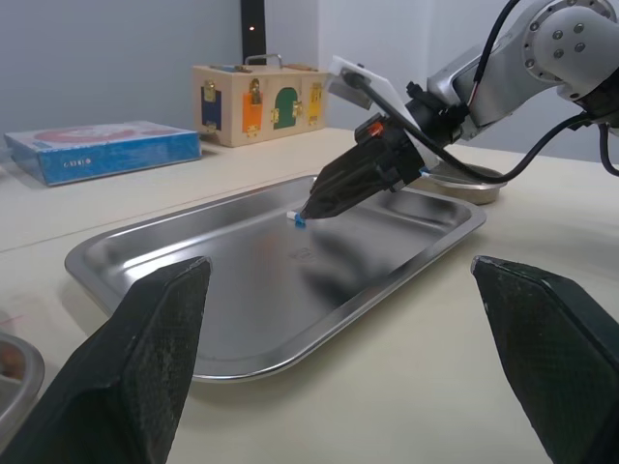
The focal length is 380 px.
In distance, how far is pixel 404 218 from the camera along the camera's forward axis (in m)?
0.399

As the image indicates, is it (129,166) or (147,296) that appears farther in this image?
(129,166)

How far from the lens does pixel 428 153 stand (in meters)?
0.290

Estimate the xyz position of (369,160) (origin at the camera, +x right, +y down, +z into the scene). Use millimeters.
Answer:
(46, -57, 301)

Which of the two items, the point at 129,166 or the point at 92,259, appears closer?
the point at 92,259

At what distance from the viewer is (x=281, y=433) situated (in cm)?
16.5

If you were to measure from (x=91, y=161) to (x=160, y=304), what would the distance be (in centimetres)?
54.5

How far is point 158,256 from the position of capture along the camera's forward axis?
0.324m

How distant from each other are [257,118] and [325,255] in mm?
480

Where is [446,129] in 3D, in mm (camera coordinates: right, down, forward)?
(110, -85, 309)

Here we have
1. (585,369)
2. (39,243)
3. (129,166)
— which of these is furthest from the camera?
(129,166)

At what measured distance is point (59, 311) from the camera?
0.248 meters

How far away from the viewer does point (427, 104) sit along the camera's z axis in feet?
1.001

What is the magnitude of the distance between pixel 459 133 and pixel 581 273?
14.6 cm

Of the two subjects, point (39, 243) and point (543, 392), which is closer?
point (543, 392)

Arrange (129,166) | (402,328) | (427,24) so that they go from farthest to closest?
(427,24)
(129,166)
(402,328)

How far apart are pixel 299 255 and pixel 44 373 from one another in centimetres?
19.4

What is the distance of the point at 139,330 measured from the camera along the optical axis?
0.062 m

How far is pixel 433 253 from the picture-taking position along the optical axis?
27.5cm

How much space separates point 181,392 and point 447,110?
294 mm

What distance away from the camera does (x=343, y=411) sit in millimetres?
177

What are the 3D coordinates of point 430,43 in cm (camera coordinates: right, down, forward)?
(29.9, -47.8, 95.1)

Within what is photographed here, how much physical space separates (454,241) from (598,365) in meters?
0.241
